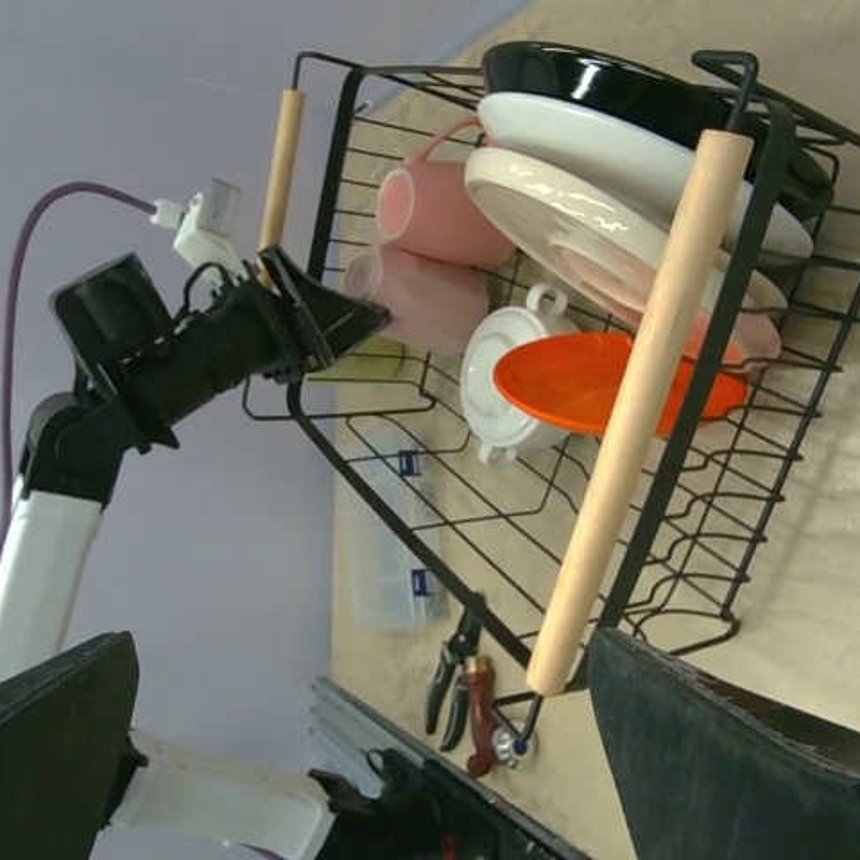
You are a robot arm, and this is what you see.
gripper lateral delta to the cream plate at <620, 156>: Right by 122mm.
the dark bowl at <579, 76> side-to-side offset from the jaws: Right by 103mm.
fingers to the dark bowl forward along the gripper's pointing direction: 291mm.
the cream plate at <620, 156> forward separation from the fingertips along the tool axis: 265mm.
